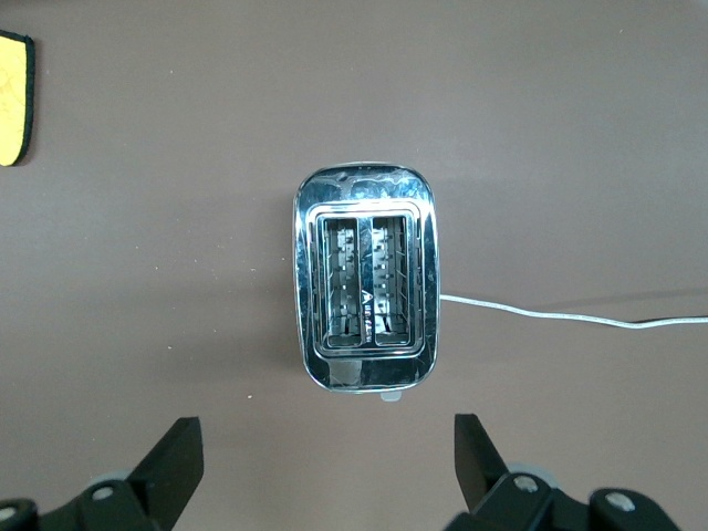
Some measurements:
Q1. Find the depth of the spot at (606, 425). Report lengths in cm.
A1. 66.2 cm.

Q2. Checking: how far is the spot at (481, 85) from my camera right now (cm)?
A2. 61.6 cm.

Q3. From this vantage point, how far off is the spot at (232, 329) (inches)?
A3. 25.4 in.

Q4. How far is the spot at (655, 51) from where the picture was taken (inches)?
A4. 24.2 in.

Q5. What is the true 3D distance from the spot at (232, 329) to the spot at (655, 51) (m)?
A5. 0.740 m.

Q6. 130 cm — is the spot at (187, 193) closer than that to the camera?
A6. Yep.

